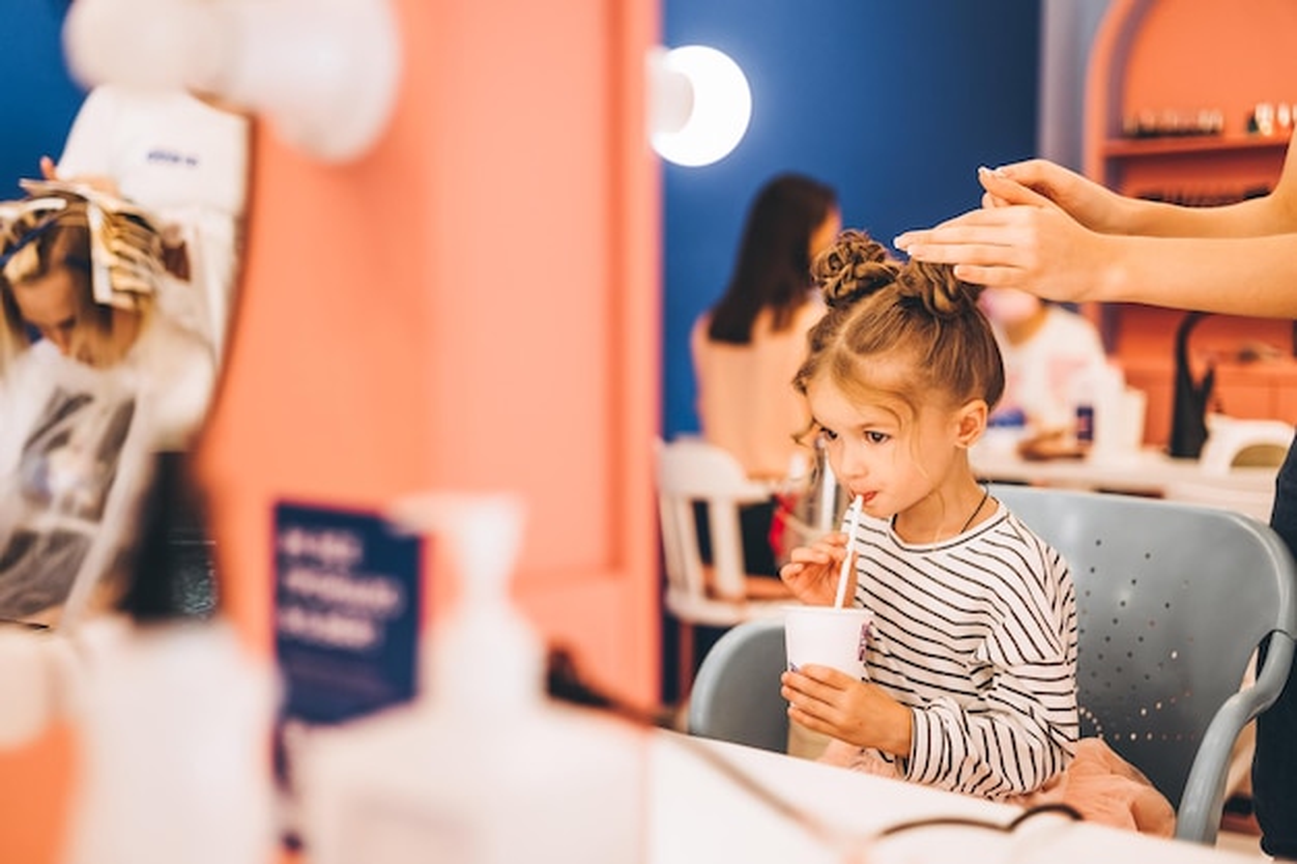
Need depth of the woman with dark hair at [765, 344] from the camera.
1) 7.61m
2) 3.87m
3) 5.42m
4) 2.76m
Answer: 2
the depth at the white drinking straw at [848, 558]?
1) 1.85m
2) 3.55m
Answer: 1
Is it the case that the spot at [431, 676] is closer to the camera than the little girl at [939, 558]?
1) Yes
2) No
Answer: 1
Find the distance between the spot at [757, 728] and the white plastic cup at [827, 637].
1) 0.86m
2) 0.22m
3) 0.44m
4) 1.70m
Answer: 2
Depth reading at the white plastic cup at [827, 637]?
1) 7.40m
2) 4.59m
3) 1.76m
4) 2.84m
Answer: 3
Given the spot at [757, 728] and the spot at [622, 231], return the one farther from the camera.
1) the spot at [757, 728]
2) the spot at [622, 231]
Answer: 1
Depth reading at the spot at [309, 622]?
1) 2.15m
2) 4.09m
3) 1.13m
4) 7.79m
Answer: 3
